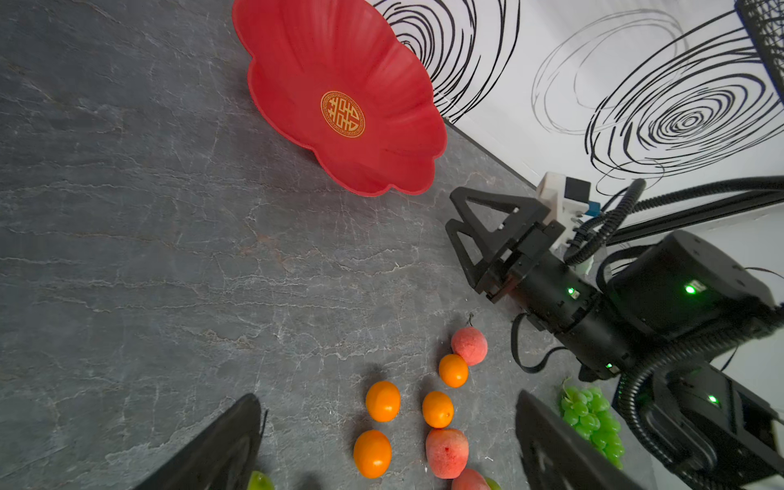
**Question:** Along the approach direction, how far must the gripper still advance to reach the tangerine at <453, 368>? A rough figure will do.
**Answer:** About 16 cm.

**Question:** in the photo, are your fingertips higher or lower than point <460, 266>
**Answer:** Lower.

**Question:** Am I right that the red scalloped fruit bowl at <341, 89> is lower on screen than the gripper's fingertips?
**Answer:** No.

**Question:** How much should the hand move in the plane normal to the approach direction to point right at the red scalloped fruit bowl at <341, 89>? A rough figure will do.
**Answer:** 6 cm to the left, 10 cm up.

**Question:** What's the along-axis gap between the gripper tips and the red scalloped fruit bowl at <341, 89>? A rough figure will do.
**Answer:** About 34 cm.

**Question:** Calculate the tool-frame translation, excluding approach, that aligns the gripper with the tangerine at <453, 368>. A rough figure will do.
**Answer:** 7 cm to the right, 16 cm down.

